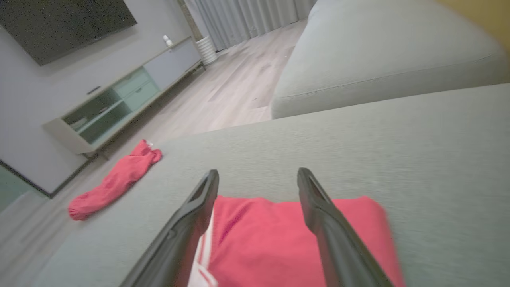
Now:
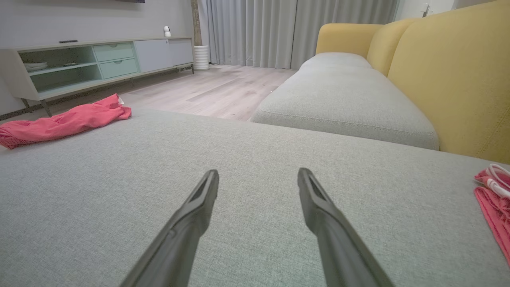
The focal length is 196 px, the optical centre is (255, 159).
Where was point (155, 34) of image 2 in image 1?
[158, 48]
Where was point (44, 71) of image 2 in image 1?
[87, 125]
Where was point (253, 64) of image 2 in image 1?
[258, 33]
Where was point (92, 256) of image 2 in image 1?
out of view
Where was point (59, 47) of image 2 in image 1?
[89, 100]
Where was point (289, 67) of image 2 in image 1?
[297, 19]
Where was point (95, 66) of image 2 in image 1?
[123, 102]
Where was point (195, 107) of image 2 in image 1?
[217, 105]
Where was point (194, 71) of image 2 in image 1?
[205, 67]
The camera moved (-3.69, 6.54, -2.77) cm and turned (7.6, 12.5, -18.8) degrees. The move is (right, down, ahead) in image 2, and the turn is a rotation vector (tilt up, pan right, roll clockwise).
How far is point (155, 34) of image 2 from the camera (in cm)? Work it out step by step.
Same point in image 1: (158, 48)
Lens distortion: small
Corrected for the turn = (158, 48) rotated by (-7.6, -12.5, 18.8) degrees = (150, 37)
Parallax in x = 150 - 155 = -5 px, too small to triangulate
Depth by eye ≈ 263.1 cm
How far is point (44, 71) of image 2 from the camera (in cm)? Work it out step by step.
Same point in image 1: (87, 125)
Lens distortion: too large to triangulate
Depth by eye ≈ 142.8 cm
